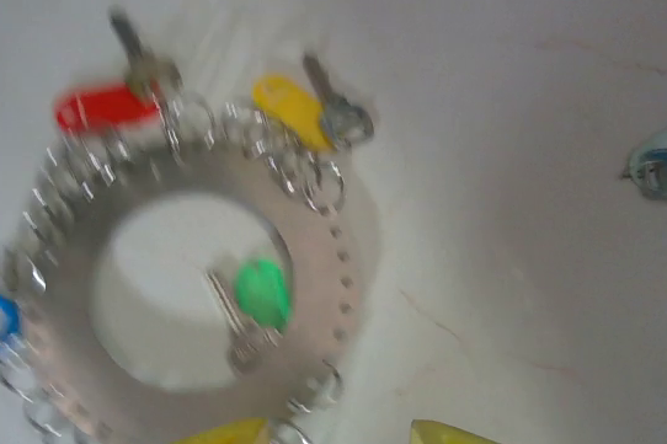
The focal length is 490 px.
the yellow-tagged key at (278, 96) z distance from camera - 23.0 cm.
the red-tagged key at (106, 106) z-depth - 22.2 cm.
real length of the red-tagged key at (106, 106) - 4.3 cm.
